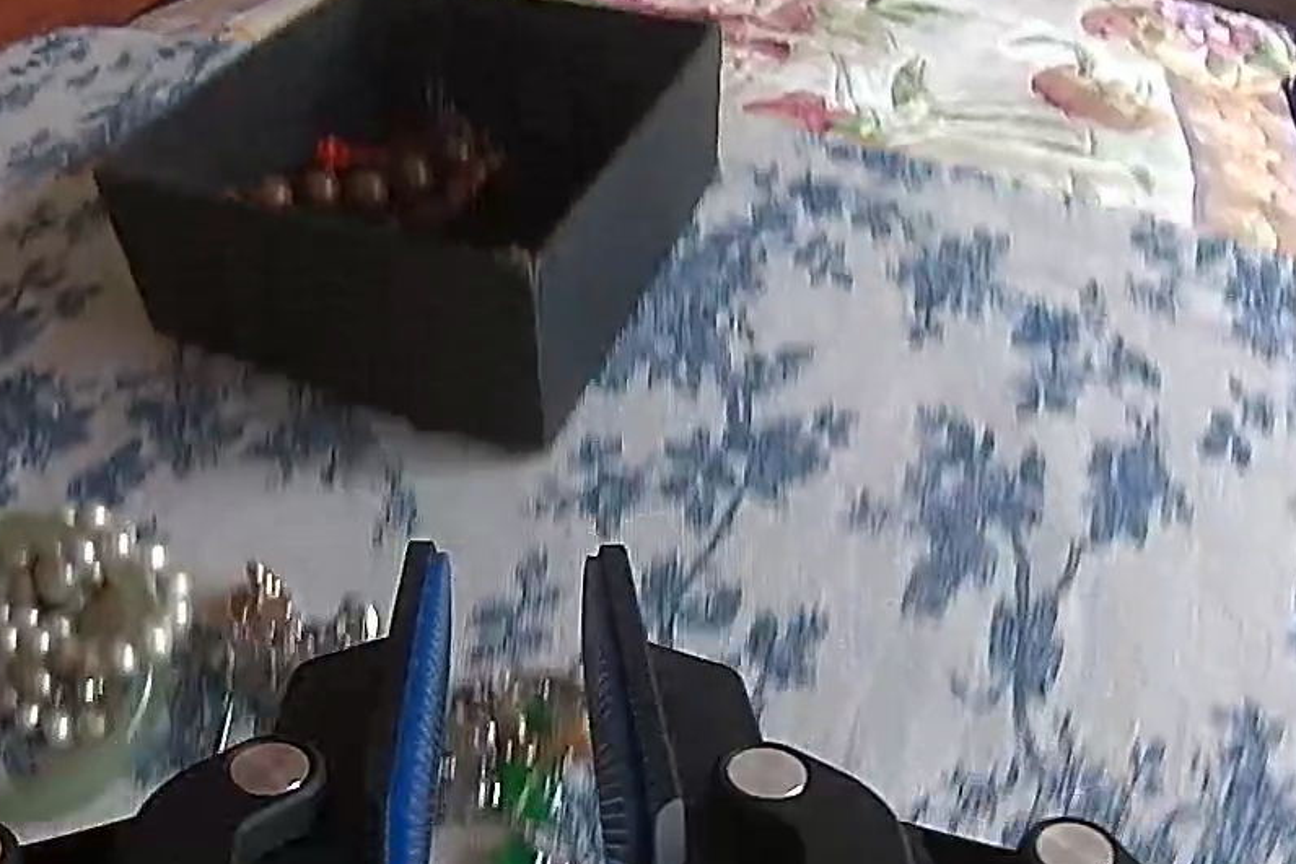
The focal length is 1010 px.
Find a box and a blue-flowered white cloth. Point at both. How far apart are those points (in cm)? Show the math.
Box: pixel (598, 111), depth ~ 30.1 cm
Blue-flowered white cloth: pixel (1176, 537), depth ~ 19.5 cm
Offset across the image ~ 17.3 cm
Depth offset = 30.1 - 19.5 = 10.6 cm
Straight-line distance = sqrt(offset across the image**2 + depth offset**2) = sqrt(17.3**2 + 10.6**2) = 20.3 cm
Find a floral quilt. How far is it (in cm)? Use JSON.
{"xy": [1086, 88], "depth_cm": 94.1}
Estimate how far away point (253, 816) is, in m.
0.071
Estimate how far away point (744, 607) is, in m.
0.198
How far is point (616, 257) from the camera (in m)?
0.238
